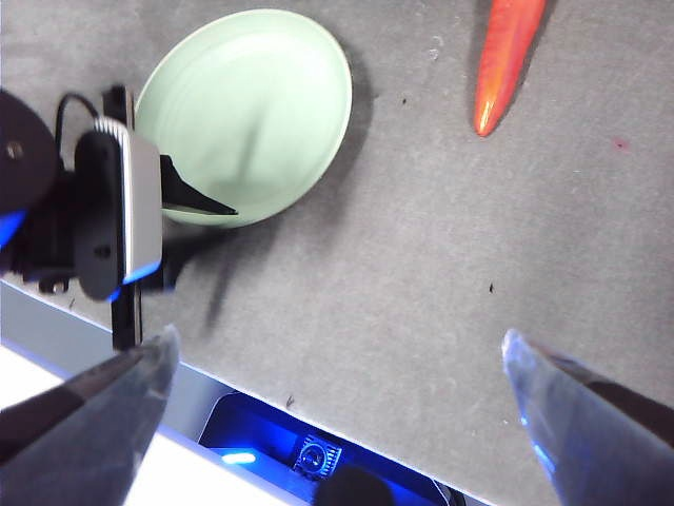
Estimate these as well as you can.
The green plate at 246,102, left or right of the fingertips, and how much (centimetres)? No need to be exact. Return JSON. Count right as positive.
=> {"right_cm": -9}
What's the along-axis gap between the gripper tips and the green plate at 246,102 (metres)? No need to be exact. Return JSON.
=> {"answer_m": 0.32}
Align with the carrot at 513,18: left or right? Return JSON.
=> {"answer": "right"}
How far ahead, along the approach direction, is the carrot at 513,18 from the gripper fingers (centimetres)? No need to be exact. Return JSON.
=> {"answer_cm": 26}
